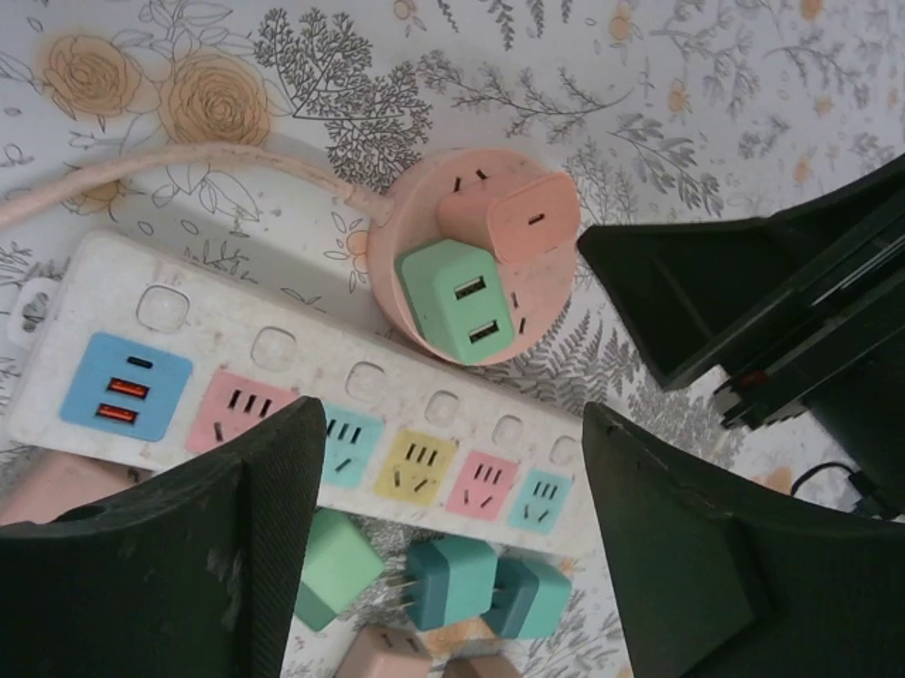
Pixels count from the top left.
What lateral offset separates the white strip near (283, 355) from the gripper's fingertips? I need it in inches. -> left: 2.6
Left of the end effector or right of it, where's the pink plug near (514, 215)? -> right
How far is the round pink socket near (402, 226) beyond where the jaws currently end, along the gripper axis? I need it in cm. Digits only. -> 10.3
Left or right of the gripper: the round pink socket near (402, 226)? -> left
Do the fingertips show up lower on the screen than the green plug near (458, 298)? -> yes
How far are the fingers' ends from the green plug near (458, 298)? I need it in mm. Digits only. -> 61
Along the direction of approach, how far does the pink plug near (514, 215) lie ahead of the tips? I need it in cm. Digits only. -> 8.7
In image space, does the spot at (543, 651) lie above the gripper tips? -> no
